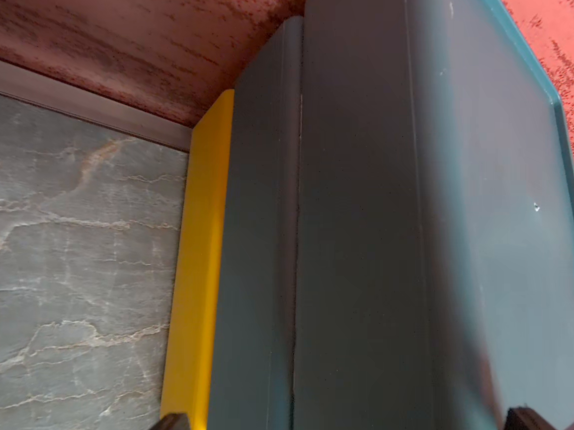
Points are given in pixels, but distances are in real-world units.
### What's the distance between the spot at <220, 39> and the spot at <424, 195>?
I get 191 mm.

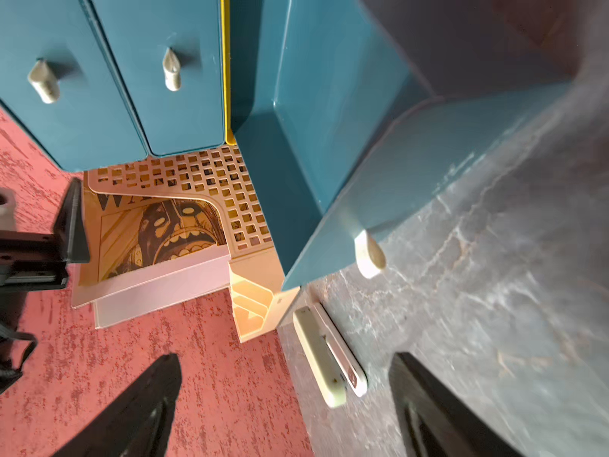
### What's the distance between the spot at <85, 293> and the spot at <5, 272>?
I get 146 mm.

